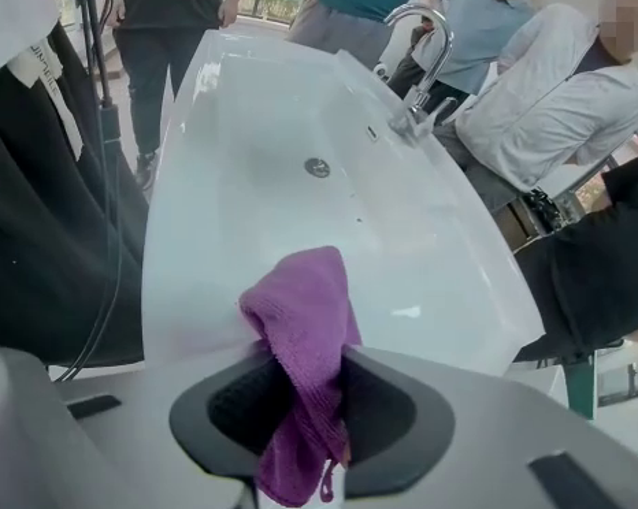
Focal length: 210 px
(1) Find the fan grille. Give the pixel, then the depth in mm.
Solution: I can't find the fan grille in this picture.
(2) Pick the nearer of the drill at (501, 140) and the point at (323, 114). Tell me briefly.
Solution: This photo doesn't show any drill.
(3) Quick one: depth of the point at (438, 257)? Tell me briefly.
Solution: Approximately 337 mm.
(4) Distance, the point at (437, 80) to the white basin at (285, 188)? Tell me briefly.
Solution: About 1143 mm, straight-line.
(5) Camera-to-point at (425, 223) range? Tell me briefly.
Solution: It's 353 mm away.
